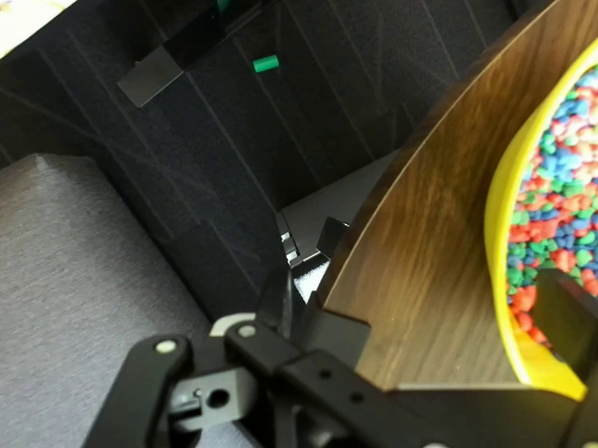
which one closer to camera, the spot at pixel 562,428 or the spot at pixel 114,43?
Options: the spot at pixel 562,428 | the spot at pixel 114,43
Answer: the spot at pixel 562,428
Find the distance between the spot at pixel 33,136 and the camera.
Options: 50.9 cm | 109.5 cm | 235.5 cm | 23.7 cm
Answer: 109.5 cm
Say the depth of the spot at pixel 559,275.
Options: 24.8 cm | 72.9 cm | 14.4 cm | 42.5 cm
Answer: 14.4 cm
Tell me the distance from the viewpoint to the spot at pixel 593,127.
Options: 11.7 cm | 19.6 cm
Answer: 19.6 cm
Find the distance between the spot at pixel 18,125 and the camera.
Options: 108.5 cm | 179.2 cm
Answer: 108.5 cm
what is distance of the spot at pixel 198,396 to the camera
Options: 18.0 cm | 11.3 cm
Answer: 11.3 cm
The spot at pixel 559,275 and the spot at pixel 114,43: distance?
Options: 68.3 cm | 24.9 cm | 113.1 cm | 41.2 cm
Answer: 113.1 cm
